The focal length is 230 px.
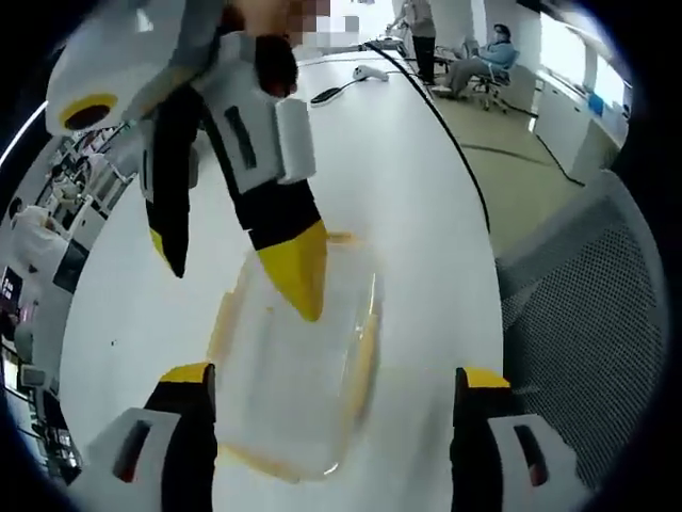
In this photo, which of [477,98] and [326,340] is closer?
[326,340]

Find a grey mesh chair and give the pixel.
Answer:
(597, 309)

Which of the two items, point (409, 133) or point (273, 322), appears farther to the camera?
point (409, 133)

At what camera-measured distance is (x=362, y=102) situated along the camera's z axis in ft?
1.475

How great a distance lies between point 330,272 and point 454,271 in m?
0.132

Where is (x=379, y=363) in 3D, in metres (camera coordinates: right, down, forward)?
(0.038, 0.089, 0.187)

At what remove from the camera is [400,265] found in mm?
230

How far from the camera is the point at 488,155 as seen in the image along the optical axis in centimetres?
142.2

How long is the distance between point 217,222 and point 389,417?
348 mm

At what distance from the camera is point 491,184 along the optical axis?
127.0 centimetres

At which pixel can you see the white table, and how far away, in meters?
(405,192), 0.278 meters

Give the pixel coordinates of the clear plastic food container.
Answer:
[304,389]

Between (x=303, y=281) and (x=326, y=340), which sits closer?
(x=303, y=281)

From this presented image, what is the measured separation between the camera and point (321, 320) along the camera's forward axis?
0.709ft

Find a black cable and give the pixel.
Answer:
(461, 155)

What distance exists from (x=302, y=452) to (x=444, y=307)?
0.644 feet

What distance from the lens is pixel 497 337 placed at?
0.567ft

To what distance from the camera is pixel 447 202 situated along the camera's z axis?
0.851 feet

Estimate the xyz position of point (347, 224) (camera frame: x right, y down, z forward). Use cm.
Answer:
(1.2, -4.7, 26.7)

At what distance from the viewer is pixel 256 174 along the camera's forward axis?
7.1 centimetres

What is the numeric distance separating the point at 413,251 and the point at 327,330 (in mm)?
122
